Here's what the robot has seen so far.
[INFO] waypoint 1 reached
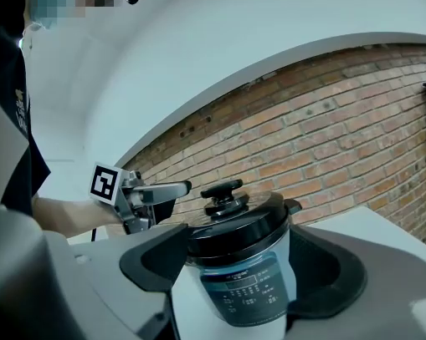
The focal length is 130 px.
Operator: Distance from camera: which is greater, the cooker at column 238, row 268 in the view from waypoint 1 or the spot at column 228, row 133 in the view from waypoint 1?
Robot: The spot at column 228, row 133 in the view from waypoint 1
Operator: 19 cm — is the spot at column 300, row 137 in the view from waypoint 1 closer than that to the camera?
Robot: Nope
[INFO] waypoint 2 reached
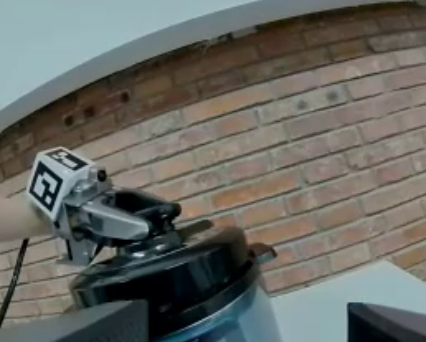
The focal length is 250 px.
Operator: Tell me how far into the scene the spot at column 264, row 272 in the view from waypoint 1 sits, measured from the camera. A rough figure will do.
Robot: Approx. 14 cm
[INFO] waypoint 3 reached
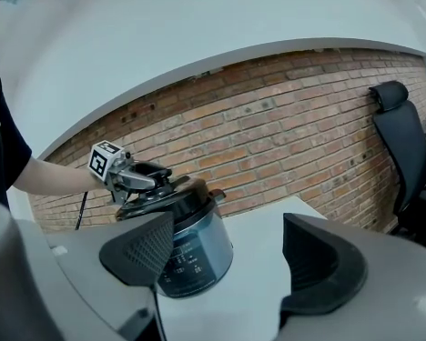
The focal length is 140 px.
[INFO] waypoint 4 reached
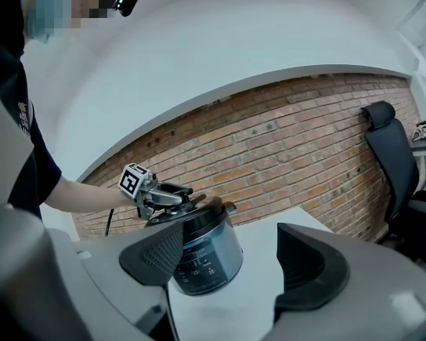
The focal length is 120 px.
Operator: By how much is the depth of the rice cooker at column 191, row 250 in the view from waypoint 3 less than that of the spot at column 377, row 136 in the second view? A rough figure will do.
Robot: 32 cm
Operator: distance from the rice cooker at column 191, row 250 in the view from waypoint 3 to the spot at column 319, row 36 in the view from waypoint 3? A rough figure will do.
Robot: Approx. 91 cm
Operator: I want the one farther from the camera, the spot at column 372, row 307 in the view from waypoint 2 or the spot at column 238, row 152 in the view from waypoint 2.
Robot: The spot at column 238, row 152 in the view from waypoint 2
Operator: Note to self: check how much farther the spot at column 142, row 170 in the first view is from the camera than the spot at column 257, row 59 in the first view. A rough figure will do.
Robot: Approx. 62 cm
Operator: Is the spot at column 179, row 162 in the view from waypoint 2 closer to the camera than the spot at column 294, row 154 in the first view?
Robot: Nope
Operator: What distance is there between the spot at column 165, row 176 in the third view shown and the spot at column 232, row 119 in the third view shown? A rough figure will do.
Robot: Approx. 40 cm
